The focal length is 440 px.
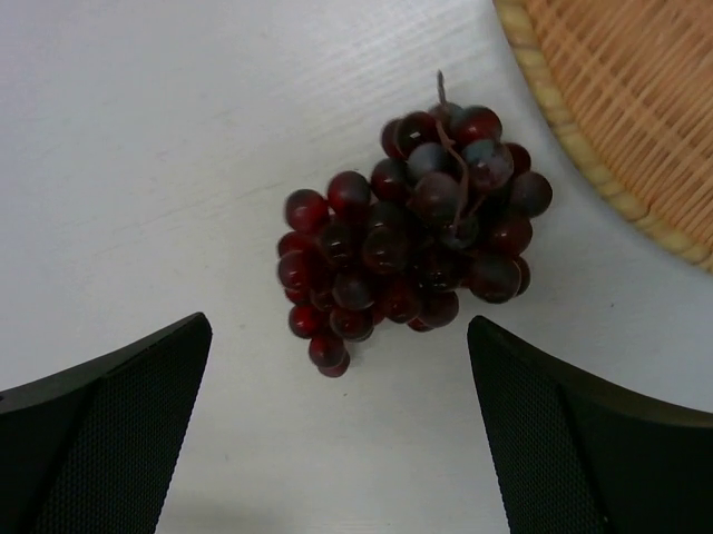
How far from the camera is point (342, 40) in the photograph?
0.201 metres

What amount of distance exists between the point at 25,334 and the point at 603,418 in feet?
1.314

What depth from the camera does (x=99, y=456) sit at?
8.6 centimetres

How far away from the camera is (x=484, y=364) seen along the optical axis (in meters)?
0.132

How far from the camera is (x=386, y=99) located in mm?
206

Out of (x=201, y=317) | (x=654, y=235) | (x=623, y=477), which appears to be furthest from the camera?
(x=654, y=235)

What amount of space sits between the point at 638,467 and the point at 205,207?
0.785 feet

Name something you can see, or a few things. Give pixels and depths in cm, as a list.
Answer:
- fruit bowl (635, 100): 17.0 cm
- grapes (412, 224): 16.2 cm
- table (134, 134): 24.7 cm

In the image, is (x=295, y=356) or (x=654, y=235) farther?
(x=295, y=356)

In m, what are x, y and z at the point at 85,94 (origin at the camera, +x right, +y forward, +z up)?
(-0.155, 0.246, 0.102)

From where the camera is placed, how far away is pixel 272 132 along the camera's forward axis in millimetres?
226

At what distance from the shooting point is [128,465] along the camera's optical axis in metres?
0.097

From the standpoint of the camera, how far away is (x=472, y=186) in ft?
0.494

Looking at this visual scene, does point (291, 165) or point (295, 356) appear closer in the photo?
point (291, 165)

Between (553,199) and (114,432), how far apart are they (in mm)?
196

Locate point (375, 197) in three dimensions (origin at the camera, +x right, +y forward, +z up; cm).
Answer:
(0.8, 17.3, 3.0)

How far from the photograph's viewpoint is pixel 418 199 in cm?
15.1

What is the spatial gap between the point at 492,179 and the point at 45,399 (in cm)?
13.6
